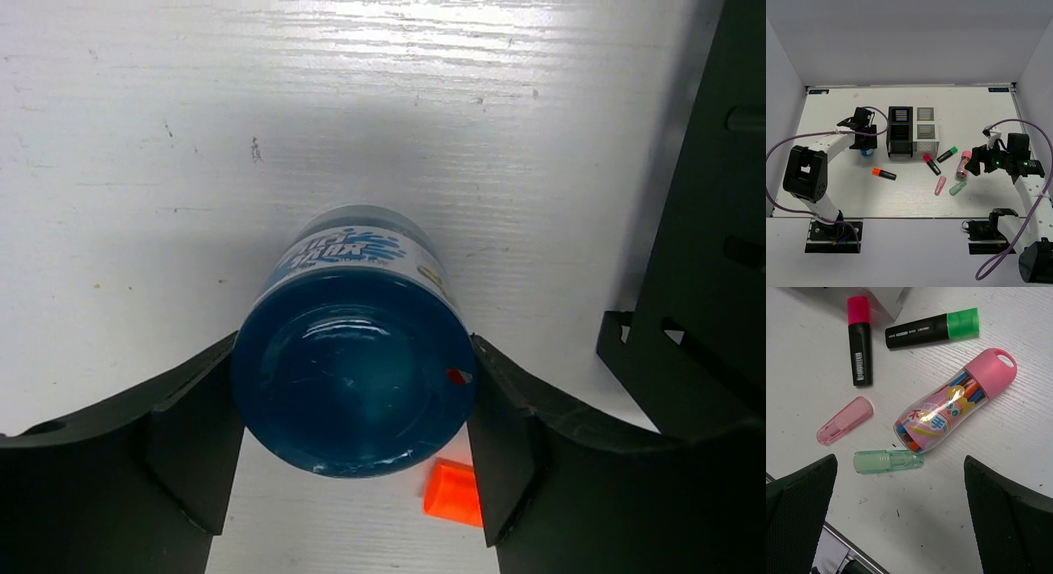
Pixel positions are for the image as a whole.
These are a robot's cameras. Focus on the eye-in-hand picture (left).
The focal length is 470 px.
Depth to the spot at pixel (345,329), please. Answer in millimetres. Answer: approximately 111 millimetres
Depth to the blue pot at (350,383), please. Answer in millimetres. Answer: approximately 115 millimetres
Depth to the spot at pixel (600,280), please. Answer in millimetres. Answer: approximately 183 millimetres
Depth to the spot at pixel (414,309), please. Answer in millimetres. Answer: approximately 111 millimetres
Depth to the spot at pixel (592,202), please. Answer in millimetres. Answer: approximately 171 millimetres
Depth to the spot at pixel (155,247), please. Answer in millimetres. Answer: approximately 181 millimetres
